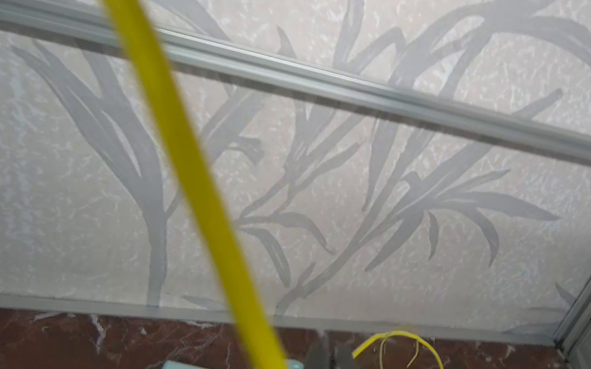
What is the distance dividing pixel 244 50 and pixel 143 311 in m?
0.412

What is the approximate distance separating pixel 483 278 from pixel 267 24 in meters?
0.569

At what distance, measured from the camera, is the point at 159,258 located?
1.933ft

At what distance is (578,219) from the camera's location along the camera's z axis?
620 mm

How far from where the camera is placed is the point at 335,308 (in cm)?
66.5

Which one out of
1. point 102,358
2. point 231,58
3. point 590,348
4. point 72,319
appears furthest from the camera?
point 590,348

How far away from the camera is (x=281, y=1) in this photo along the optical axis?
431 millimetres

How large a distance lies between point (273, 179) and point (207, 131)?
0.114 metres

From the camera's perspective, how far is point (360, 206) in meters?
0.576

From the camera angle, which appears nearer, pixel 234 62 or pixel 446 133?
pixel 234 62

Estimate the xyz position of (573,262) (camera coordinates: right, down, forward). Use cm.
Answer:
(54.0, 14.1, 66.5)

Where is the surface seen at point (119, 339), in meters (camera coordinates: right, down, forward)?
(-0.240, 0.199, 0.548)

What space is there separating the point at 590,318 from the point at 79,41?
96.7cm

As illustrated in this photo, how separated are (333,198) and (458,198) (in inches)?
8.31

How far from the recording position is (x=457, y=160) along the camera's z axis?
549 mm

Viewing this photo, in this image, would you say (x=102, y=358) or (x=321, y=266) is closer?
(x=102, y=358)

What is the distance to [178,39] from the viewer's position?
1.347ft

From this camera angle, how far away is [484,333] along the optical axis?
712 mm

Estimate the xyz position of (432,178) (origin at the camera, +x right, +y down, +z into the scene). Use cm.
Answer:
(22.0, -1.0, 56.2)

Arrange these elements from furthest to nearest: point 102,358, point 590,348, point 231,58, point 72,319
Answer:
point 590,348 → point 72,319 → point 102,358 → point 231,58

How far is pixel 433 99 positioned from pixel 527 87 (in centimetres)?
16.8

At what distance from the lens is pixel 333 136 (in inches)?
20.35

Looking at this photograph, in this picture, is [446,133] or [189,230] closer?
[446,133]
